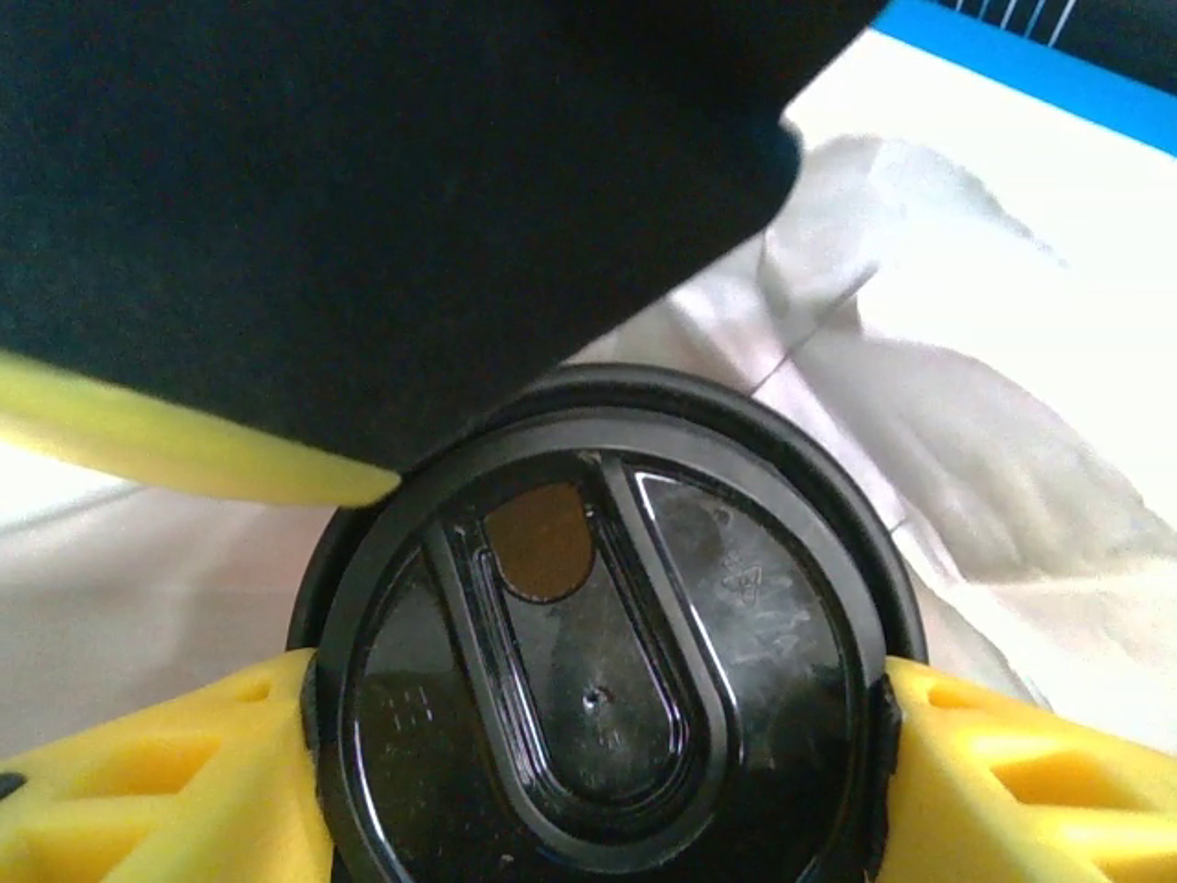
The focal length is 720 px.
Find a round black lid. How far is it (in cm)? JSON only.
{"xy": [611, 630], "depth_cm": 8.5}
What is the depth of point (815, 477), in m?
0.09
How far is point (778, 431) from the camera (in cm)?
9.1
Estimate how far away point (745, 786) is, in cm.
8.2
